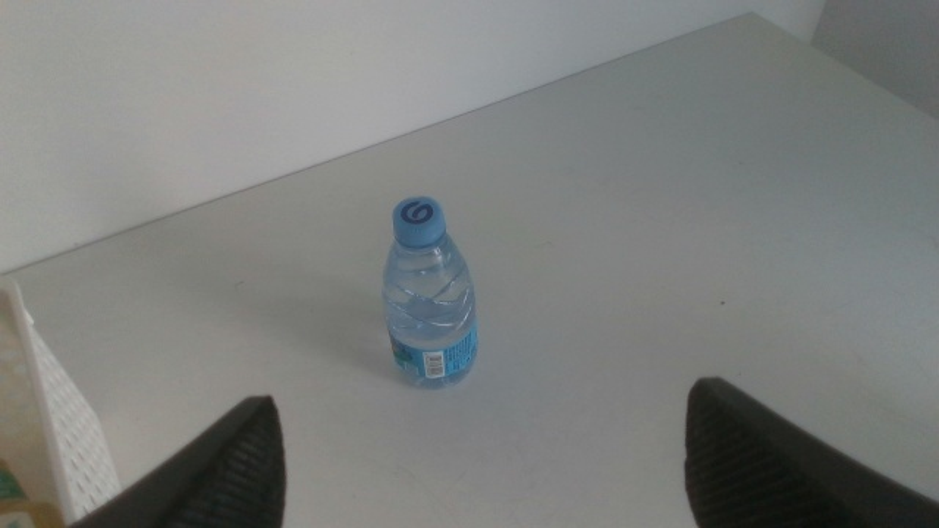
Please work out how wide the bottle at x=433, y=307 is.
6.1cm wide.
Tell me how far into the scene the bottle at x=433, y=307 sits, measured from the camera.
I'd say 43.1cm.
